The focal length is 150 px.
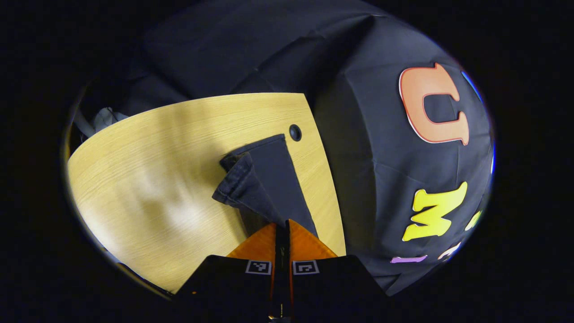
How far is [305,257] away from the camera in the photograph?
0.248 ft

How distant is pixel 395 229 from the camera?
43.6 cm

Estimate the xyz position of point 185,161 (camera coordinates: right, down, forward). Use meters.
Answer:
(-0.164, -0.005, 0.192)

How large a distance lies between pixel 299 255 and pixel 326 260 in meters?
0.022

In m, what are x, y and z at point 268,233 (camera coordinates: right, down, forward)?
(-0.016, 0.069, 0.111)

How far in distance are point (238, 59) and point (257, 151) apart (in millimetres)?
470

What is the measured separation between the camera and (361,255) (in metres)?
0.594

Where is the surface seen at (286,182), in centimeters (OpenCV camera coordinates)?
(-0.1, 5.2, 35.1)

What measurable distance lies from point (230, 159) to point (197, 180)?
0.236 feet

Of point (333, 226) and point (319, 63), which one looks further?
point (333, 226)

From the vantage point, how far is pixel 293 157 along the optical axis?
39.3 centimetres

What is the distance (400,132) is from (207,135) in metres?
0.503

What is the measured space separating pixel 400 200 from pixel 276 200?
0.474m

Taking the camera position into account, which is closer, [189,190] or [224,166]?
[189,190]

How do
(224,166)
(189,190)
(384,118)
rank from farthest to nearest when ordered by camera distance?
(384,118), (224,166), (189,190)

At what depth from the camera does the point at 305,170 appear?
432 millimetres

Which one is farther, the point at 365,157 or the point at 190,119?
the point at 365,157

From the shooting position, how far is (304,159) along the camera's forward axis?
43.3cm

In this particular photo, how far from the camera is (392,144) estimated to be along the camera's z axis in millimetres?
362

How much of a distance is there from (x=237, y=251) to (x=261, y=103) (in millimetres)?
350

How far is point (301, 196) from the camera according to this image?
39.0 cm

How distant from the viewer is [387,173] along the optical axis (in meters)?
0.410

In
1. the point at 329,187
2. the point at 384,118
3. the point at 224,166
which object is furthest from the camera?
the point at 329,187
